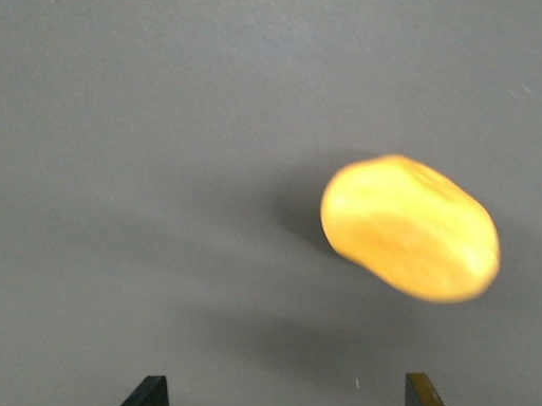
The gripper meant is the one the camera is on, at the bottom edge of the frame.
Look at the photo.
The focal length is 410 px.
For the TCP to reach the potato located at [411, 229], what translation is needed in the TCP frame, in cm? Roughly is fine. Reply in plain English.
6 cm to the right, 7 cm up and 4 cm forward, gripper frame.

